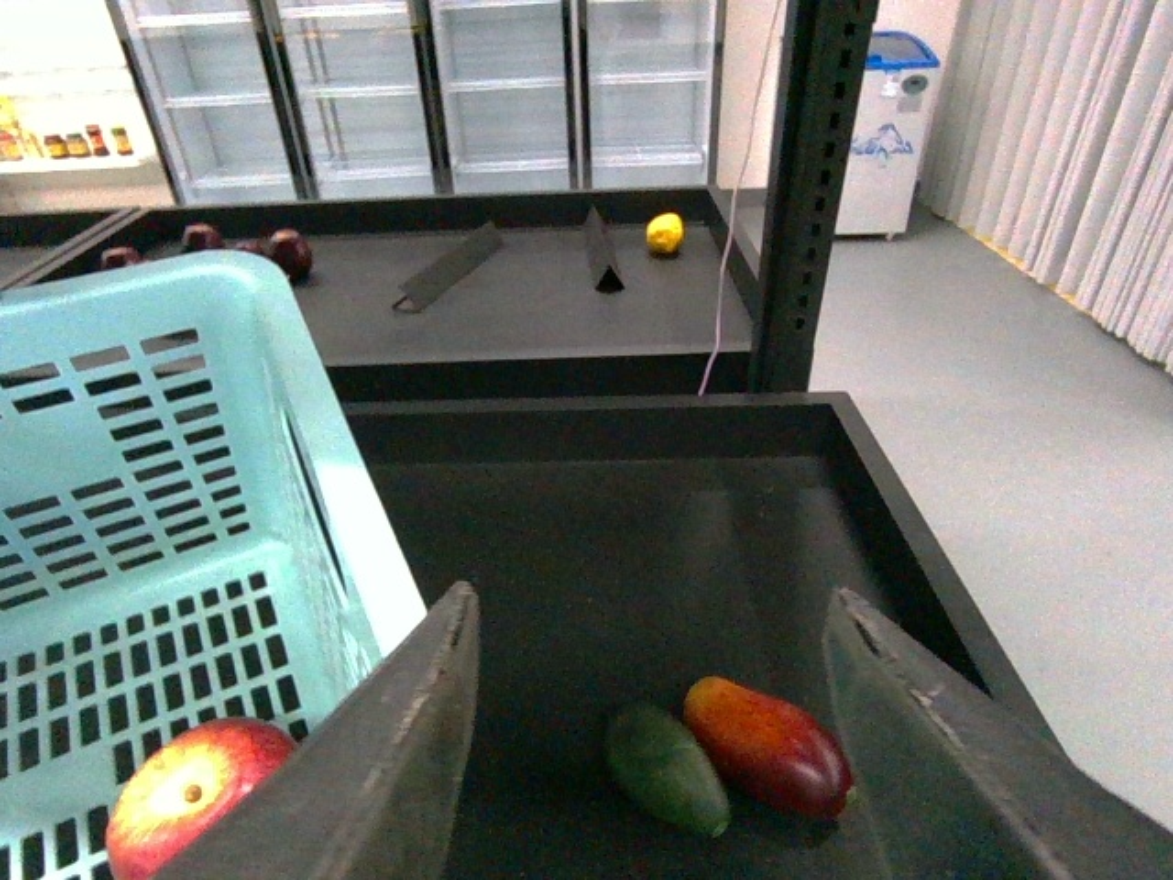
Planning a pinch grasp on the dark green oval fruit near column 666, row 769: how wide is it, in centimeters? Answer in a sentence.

A gripper closing on the dark green oval fruit near column 666, row 769 needs an opening of about 5.5 centimeters.

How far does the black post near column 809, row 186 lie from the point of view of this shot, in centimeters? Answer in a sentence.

From where the picture was taken, the black post near column 809, row 186 is about 67.5 centimeters away.

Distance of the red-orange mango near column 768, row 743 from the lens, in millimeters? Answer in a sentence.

From the lens, the red-orange mango near column 768, row 743 is about 483 millimeters away.

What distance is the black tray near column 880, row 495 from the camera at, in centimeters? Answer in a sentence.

The z-distance from the camera to the black tray near column 880, row 495 is 65.2 centimeters.

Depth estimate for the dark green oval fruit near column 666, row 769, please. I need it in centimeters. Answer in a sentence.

In this image, the depth of the dark green oval fruit near column 666, row 769 is roughly 47.7 centimeters.

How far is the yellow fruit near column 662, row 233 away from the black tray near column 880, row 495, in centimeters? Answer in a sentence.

The yellow fruit near column 662, row 233 and the black tray near column 880, row 495 sit about 67.9 centimeters from each other.

